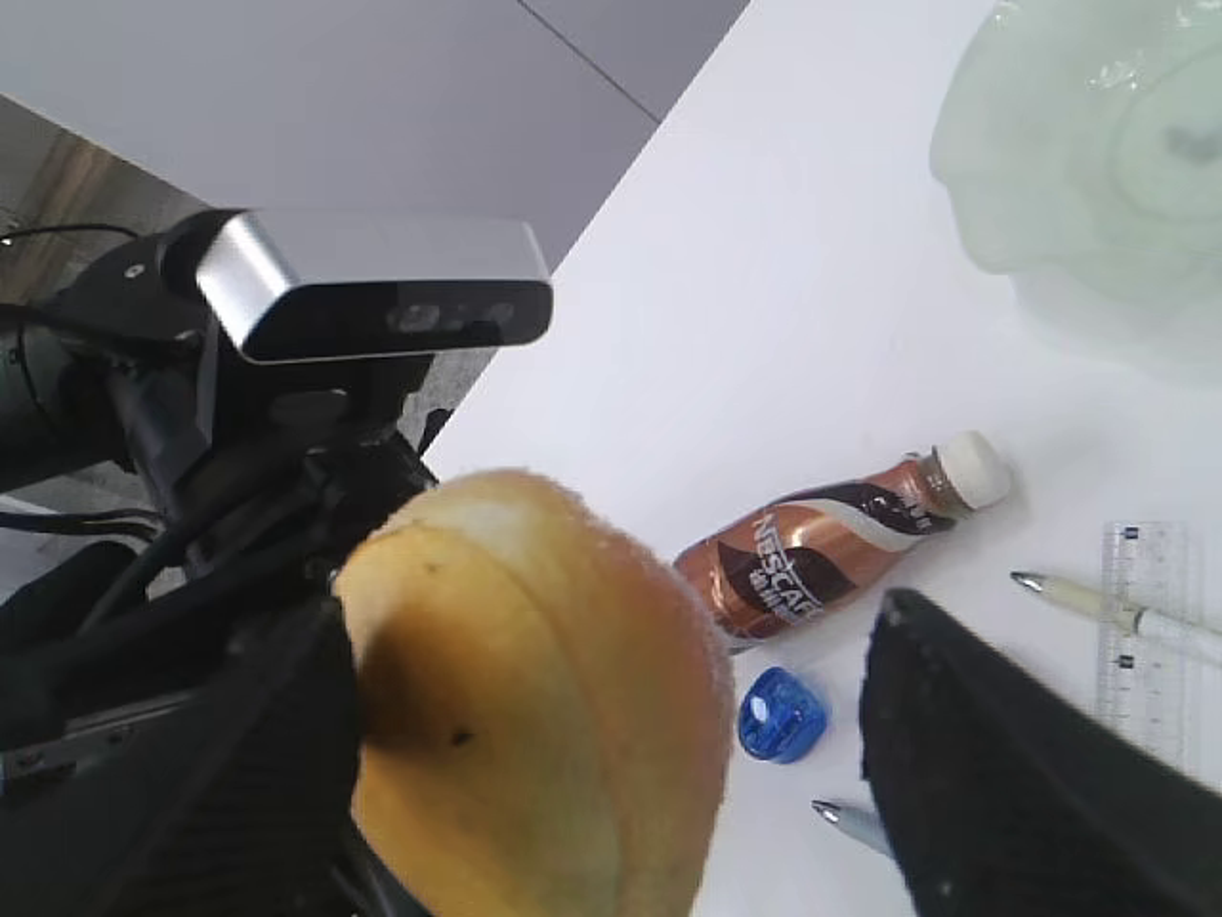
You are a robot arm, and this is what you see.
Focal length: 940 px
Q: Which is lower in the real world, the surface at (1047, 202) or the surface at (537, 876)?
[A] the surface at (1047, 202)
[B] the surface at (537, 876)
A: A
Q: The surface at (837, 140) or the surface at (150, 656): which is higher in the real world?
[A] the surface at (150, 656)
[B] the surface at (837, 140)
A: A
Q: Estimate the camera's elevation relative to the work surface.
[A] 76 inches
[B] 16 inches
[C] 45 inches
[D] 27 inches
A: B
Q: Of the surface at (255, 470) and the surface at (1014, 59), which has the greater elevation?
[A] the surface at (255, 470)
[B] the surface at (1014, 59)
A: A
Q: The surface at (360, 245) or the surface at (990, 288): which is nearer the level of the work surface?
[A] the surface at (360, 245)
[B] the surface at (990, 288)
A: B
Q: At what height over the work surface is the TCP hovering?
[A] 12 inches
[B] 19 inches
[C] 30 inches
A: A
